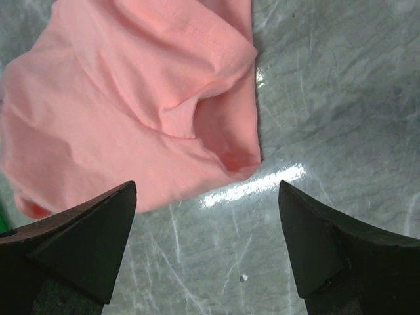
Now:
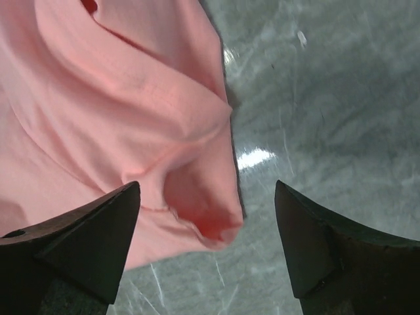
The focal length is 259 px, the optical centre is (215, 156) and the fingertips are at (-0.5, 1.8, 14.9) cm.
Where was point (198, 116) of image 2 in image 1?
[228, 55]
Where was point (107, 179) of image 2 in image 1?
[147, 110]
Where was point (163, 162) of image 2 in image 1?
[196, 94]
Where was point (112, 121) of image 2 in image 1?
[158, 56]
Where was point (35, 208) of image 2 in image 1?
[81, 143]
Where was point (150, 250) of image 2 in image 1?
[175, 182]
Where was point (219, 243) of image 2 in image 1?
[238, 174]
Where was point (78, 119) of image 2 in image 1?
[131, 52]
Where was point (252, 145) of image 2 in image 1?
[272, 88]
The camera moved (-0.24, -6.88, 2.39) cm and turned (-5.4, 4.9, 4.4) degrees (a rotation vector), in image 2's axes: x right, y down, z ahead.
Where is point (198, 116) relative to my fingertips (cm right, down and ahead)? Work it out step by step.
Match in image 1: (228, 55)
Lens distortion: small
Corrected for the turn = (228, 55) rotated by (5.4, -4.9, -4.4) degrees = (197, 26)
Parallax in y = 26 − 116 = -90 px
Pixels from centre = 26 − 156 = -130 px
Depth = (focal length × move down − pixels from centre × move ahead) / parallax = (259 × (-6.88) − (-130) × 2.39) / (-90) = (-1781.92 − (-310.7)) / (-90) = -1471.22 / (-90) = 16.3 cm
Right of the camera = (x − centre x) × depth / focal length = (198 − 215) × 16.3 / 259 = -1.1 cm
Down from the camera = (y − centre y) × depth / focal length = (116 − 156) × 16.3 / 259 = -2.5 cm
Offset = (right, down, depth) − fingertips = (-1.1, -2.5, 16.3) − (-0.5, 1.8, 14.9) = (-0.6, -4.3, 1.4) cm
Would the fingertips close on that exact spot? no
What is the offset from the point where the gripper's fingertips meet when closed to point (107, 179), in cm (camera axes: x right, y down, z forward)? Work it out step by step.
Match in image 1: (147, 110)
Lens distortion: small
Corrected for the turn = (147, 110) rotated by (5.4, -4.9, -4.4) degrees = (117, 89)
Parallax in y = 89 − 179 = -90 px
Pixels from centre = 89 − 156 = -67 px
Depth = (focal length × move down − pixels from centre × move ahead) / parallax = (259 × (-6.88) − (-67) × 2.39) / (-90) = (-1781.92 − (-160.13)) / (-90) = -1621.79 / (-90) = 18.0 cm
Right of the camera = (x − centre x) × depth / focal length = (107 − 215) × 18.0 / 259 = -7.5 cm
Down from the camera = (y − centre y) × depth / focal length = (179 − 156) × 18.0 / 259 = 1.6 cm
Offset = (right, down, depth) − fingertips = (-7.5, 1.6, 18.0) − (-0.5, 1.8, 14.9) = (-7.0, -0.2, 3.1) cm
Would the fingertips close on that exact spot? no
